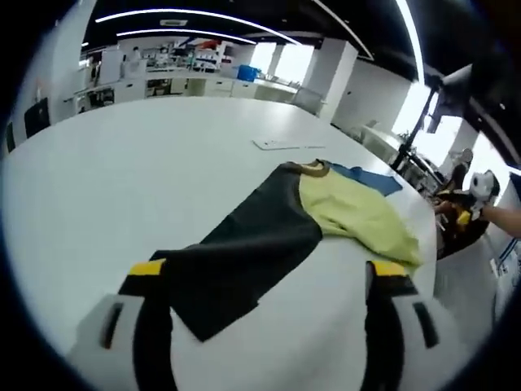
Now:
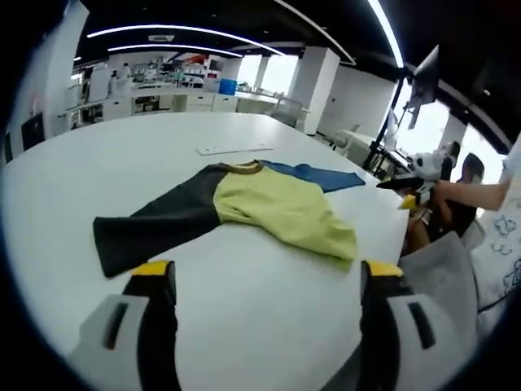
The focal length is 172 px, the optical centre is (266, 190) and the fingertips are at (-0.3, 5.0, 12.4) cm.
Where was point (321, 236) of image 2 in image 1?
[401, 245]
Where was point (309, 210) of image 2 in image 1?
[383, 219]
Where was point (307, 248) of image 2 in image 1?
[391, 257]
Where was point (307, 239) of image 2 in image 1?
[392, 249]
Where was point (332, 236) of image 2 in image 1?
[407, 245]
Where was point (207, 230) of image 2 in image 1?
[311, 249]
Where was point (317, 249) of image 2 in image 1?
[399, 257]
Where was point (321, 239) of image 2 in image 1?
[401, 248]
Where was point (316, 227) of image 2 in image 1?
[395, 237]
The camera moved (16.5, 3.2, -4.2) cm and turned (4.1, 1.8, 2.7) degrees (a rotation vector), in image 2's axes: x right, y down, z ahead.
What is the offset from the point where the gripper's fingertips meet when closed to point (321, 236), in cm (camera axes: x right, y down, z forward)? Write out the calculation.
In image 1: (401, 245)
Lens distortion: too large to triangulate
Depth ≈ 27.7 cm
Right of the camera ≈ 9.5 cm
Down from the camera ≈ 7.9 cm
From the fingertips = (right, down, depth) - fingertips = (9.5, 7.9, 27.7) - (-0.3, 5.0, 12.4) = (9.8, 2.9, 15.3) cm
Would closing now pinch that exact spot? no
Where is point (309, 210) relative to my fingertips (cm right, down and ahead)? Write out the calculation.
In image 1: (383, 219)
Lens distortion: too large to triangulate
Depth ≈ 35.5 cm
Right of the camera ≈ 9.1 cm
Down from the camera ≈ 4.2 cm
From the fingertips = (right, down, depth) - fingertips = (9.1, 4.2, 35.5) - (-0.3, 5.0, 12.4) = (9.4, -0.8, 23.1) cm
Would closing now pinch that exact spot? no
